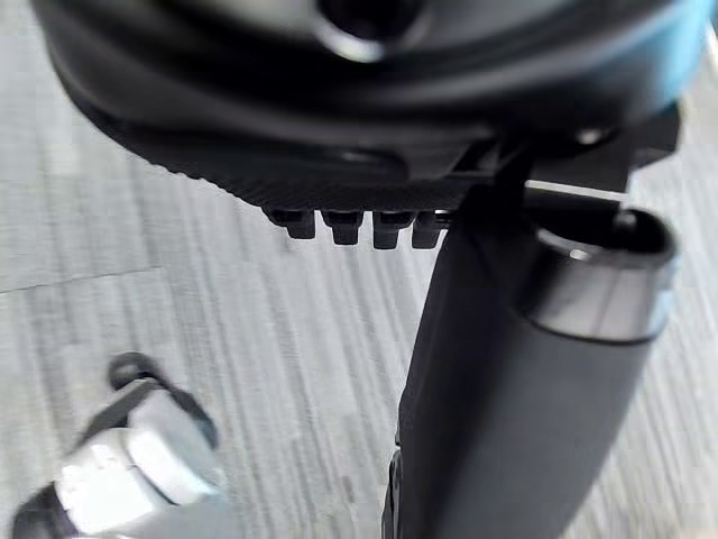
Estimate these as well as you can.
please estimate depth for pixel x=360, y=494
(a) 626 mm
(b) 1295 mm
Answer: (a)
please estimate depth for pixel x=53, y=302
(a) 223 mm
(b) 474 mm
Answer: (b)
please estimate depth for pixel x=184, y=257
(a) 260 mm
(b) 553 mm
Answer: (b)
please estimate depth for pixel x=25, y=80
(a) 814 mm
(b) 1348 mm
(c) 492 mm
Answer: (c)
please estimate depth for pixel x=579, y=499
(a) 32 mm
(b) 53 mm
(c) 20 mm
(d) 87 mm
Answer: (b)
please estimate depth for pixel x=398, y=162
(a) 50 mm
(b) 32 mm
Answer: (a)
